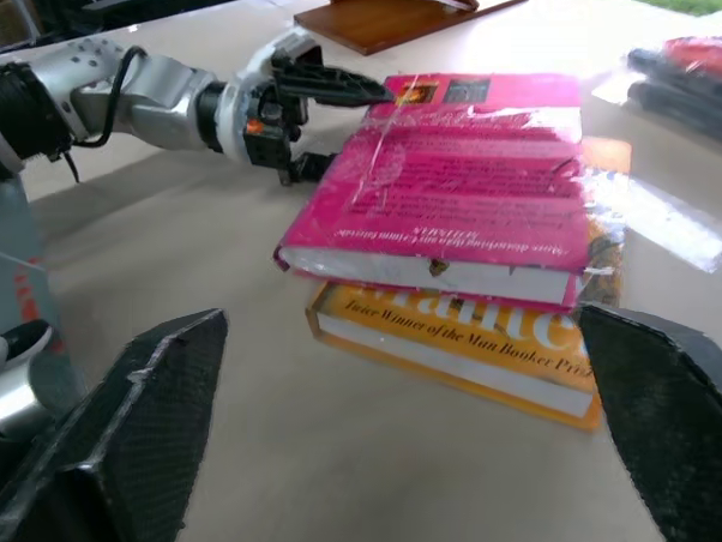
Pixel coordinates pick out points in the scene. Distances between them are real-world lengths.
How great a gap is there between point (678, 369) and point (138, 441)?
0.255 feet

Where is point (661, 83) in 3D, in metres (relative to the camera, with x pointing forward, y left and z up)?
(0.377, -0.241, 0.151)

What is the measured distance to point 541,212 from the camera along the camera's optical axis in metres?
0.23

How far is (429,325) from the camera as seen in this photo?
9.04 inches

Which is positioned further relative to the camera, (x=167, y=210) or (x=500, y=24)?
(x=500, y=24)

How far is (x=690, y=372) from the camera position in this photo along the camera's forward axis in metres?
0.07

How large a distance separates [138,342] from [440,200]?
19.9 cm

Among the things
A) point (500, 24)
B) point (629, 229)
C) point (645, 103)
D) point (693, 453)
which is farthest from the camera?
point (500, 24)

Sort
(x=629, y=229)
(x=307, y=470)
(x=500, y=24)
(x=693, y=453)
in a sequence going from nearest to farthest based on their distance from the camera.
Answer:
(x=693, y=453) < (x=307, y=470) < (x=629, y=229) < (x=500, y=24)

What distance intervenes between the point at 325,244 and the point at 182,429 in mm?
169

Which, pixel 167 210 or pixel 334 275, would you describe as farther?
pixel 167 210

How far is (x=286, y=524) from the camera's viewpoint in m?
0.18

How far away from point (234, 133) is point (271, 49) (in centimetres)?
6.3

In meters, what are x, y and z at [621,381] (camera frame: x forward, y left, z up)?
(0.084, -0.047, -0.020)

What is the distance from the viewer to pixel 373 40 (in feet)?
1.71

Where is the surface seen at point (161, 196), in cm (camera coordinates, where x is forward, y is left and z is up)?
(35.2, 15.0, 5.6)

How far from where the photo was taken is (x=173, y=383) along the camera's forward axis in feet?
0.24

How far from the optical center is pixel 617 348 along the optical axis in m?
0.09

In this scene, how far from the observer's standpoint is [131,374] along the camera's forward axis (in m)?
0.07

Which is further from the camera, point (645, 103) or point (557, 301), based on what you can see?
point (645, 103)

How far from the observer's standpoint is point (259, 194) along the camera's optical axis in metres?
0.34

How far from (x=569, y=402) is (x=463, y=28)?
1.584 feet
